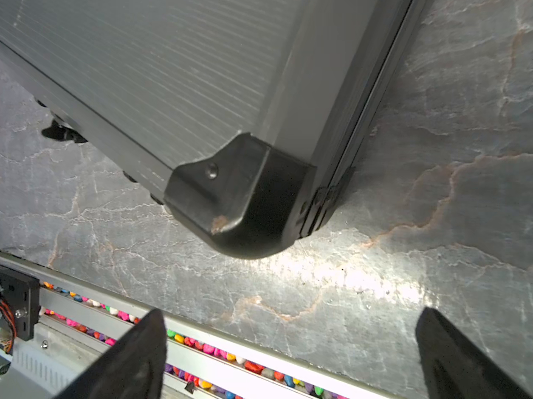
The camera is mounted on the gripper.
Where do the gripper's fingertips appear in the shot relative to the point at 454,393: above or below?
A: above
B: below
A: above

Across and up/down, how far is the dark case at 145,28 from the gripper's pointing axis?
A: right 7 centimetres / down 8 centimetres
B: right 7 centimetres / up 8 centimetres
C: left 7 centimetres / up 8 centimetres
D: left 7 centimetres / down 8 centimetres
C: left 7 centimetres / up 8 centimetres

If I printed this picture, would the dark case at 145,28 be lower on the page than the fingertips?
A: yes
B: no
B: no

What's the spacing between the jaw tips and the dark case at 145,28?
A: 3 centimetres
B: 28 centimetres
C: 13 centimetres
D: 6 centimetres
C: 13 centimetres

